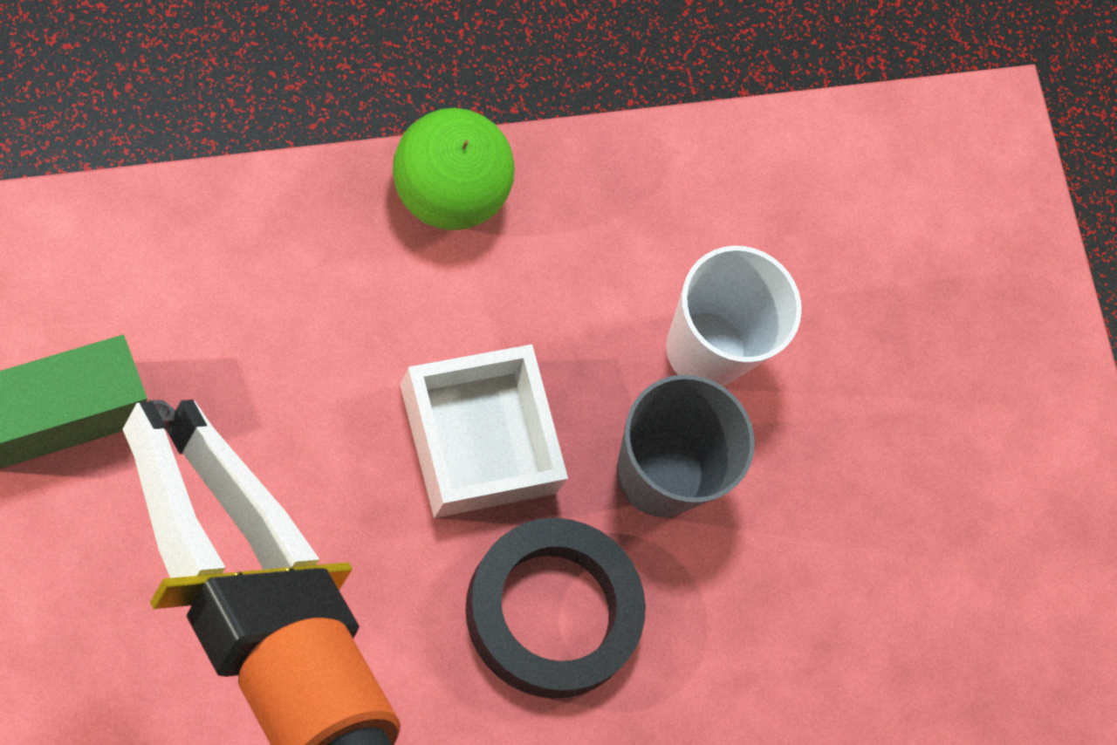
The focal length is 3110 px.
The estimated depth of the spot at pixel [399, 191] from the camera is 6.7 feet.
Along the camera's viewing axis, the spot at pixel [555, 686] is 6.5 feet out.
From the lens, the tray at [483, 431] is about 6.7 feet away.
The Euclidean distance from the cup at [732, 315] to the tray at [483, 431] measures 0.6 feet.
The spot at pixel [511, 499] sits 6.7 feet from the camera.
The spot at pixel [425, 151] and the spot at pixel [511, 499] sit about 0.8 feet from each other.
